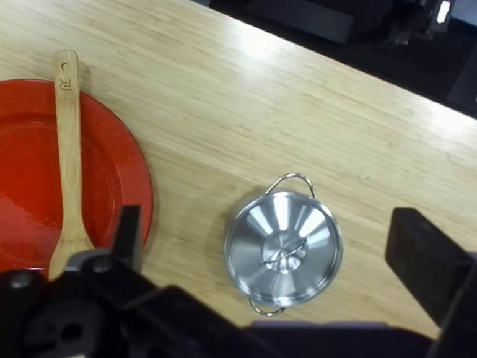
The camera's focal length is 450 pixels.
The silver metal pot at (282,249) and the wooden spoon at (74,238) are 21.6 centimetres apart.
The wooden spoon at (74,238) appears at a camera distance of 47.7 centimetres.
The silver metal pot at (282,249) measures 12.1 centimetres across.
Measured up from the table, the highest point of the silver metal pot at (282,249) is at 5.8 centimetres.
